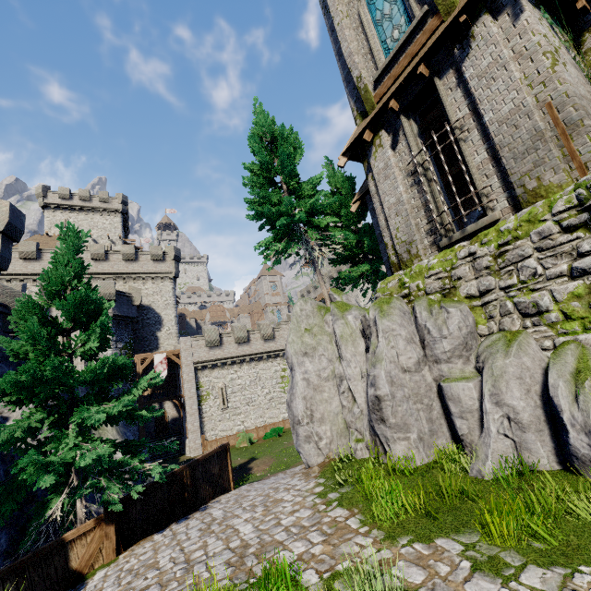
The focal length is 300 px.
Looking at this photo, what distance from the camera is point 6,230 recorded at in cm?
1590

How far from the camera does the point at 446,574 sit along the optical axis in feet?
11.3

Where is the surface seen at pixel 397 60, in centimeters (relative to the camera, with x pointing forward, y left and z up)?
(1033, -357, 821)

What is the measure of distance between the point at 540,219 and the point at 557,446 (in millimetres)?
4598

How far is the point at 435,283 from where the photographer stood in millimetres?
8797

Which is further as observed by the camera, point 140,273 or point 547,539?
point 140,273

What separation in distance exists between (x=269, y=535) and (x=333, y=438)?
4184 millimetres

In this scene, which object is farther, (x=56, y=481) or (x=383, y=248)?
(x=383, y=248)

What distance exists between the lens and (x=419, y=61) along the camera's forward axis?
29.5ft

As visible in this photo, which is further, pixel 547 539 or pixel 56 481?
pixel 56 481

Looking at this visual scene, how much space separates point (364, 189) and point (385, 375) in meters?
11.6

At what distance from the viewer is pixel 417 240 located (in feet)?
31.8

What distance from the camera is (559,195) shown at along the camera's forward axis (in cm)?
637

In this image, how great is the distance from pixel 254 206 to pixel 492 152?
1040 centimetres

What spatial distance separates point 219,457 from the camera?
12.8 meters

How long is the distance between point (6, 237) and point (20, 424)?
13539 mm

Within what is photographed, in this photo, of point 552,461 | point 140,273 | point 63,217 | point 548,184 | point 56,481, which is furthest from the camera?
point 63,217

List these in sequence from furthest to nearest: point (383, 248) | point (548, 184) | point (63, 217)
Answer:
point (63, 217)
point (383, 248)
point (548, 184)

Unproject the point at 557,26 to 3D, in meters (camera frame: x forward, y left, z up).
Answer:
(7.63, -6.76, 6.95)

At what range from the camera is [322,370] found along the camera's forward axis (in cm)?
1076

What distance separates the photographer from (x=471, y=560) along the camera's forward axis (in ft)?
11.7

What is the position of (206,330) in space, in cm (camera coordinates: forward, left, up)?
(2980, 899, -349)

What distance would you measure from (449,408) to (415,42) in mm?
11129
